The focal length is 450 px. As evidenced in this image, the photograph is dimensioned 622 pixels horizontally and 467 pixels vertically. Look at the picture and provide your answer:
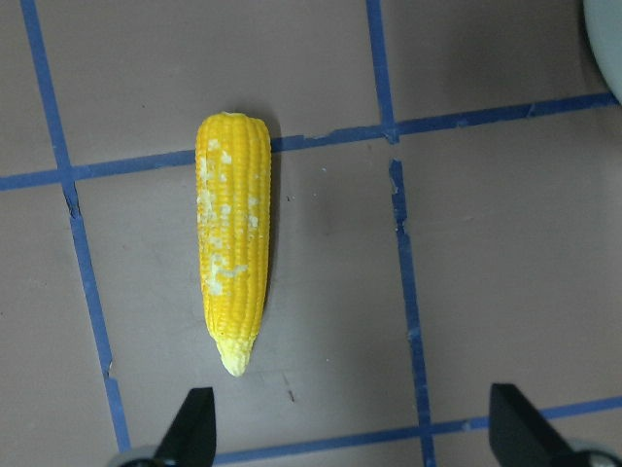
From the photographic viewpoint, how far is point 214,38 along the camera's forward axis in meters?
0.315

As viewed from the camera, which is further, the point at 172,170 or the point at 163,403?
the point at 163,403

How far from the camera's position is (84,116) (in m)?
0.321

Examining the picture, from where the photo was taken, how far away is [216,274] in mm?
295

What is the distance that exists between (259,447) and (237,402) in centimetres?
4.2

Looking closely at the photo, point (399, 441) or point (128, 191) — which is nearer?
point (128, 191)

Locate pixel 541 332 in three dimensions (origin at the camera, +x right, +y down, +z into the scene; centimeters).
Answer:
(17.8, 7.6, 35.2)

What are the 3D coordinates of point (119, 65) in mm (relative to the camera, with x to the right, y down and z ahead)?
(-137, -119, 317)

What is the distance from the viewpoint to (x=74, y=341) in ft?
1.137

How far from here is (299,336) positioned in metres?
0.349

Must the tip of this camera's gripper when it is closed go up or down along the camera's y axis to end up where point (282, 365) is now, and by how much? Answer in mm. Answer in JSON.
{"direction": "down", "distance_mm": 44}

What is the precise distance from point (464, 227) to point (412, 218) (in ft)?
0.130

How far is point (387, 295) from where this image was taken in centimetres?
34.5

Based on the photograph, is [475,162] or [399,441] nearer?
[475,162]

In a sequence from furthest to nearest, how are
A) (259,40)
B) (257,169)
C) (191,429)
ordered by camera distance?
1. (259,40)
2. (257,169)
3. (191,429)

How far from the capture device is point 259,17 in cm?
31.4

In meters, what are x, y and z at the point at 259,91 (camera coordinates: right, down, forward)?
(-0.038, -0.102, 0.321)

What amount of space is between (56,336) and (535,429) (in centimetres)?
34.4

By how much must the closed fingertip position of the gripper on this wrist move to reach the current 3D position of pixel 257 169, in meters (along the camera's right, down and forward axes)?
(-0.049, -0.099, 0.128)

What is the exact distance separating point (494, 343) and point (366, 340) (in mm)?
100

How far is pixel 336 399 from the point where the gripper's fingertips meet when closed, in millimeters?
210

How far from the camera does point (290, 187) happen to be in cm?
33.2

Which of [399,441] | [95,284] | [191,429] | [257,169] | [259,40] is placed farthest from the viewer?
[399,441]

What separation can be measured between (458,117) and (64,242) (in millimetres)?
304

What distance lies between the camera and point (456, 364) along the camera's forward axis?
354 millimetres

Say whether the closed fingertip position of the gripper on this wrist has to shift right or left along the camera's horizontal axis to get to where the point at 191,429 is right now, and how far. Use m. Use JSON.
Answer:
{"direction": "left", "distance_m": 0.045}

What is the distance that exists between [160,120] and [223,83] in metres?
0.052
